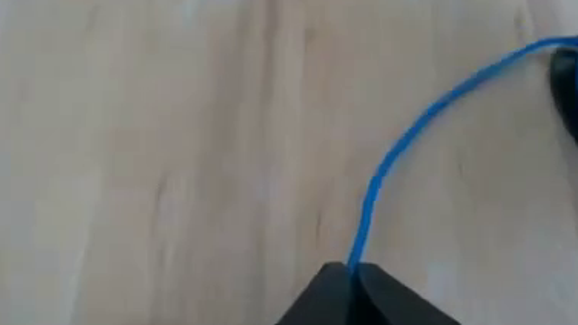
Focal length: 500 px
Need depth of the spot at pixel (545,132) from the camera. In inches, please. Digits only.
6.0
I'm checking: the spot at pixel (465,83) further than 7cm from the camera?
yes
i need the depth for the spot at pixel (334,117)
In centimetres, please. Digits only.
13.0
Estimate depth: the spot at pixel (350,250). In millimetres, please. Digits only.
113
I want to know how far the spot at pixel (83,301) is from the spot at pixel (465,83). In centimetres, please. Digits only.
12.2
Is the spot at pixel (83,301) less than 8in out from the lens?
yes
